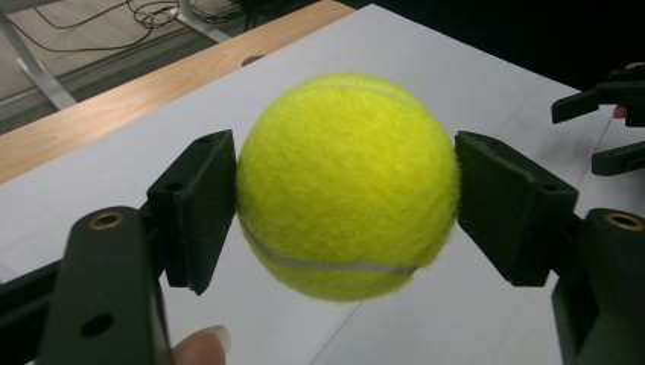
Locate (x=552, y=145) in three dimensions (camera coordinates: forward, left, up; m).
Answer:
(0.377, -0.265, 0.043)

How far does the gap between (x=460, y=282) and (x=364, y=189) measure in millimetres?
233

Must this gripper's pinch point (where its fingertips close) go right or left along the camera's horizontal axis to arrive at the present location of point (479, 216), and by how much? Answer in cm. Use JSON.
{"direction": "right", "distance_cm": 3.8}

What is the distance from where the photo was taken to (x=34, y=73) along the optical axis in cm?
145.2

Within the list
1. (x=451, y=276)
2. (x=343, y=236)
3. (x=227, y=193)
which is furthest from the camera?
(x=451, y=276)

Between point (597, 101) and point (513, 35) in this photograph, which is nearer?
point (597, 101)

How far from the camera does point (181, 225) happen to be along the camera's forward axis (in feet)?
0.234

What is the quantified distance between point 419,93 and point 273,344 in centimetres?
33.9

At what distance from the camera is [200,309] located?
23.2 centimetres

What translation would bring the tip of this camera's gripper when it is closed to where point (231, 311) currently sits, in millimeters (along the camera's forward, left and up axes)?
(125, 69, -95)

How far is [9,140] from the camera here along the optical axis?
1.156 feet

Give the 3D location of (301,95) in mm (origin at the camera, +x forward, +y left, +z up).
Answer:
(75, 5, 20)

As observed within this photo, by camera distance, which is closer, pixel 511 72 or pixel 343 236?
pixel 343 236

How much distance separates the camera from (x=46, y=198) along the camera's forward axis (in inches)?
11.17

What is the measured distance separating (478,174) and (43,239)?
31.6 cm

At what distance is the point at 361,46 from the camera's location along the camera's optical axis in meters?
0.490

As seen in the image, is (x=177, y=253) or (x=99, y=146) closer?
(x=177, y=253)

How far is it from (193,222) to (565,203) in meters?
0.081

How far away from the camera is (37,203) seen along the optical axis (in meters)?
0.280

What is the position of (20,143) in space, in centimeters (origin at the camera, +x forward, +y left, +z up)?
(35.1, 32.4, 4.2)

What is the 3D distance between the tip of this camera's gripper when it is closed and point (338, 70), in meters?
0.366

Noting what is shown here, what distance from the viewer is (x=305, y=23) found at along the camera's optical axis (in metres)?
0.570

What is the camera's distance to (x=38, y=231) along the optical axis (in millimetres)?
263

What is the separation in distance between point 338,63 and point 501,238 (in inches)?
16.29

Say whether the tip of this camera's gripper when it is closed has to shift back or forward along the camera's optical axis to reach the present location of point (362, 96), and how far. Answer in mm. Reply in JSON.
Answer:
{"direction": "back", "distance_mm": 36}

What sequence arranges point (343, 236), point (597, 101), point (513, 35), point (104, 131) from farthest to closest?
1. point (513, 35)
2. point (104, 131)
3. point (597, 101)
4. point (343, 236)

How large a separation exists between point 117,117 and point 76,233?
1.263 feet
